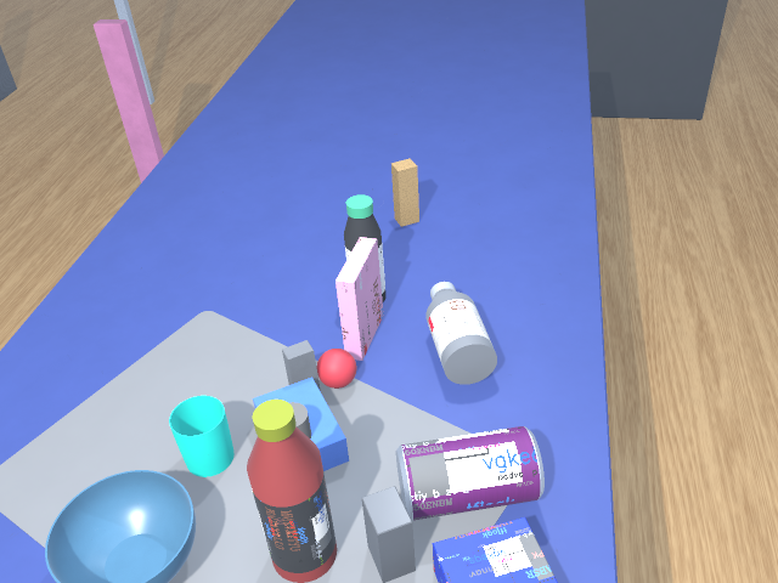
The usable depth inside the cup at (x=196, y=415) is 5.6 centimetres.
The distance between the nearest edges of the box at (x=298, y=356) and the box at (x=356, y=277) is 4.9 centimetres.
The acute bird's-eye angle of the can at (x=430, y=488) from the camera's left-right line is 8°.
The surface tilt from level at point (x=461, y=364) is 90°.
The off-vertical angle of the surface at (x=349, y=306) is 0°.
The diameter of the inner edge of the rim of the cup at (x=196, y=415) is 4.9 centimetres.
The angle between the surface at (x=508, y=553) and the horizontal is 0°.
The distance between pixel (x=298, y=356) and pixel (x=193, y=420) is 12.0 centimetres.
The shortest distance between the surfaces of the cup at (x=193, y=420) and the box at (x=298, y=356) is 7.9 centimetres.
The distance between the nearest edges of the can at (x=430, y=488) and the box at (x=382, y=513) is 0.8 centimetres.
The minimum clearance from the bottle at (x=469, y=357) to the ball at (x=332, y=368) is 8.8 centimetres.
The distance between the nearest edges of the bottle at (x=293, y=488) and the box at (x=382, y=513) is 2.7 centimetres.
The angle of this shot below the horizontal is 39°.
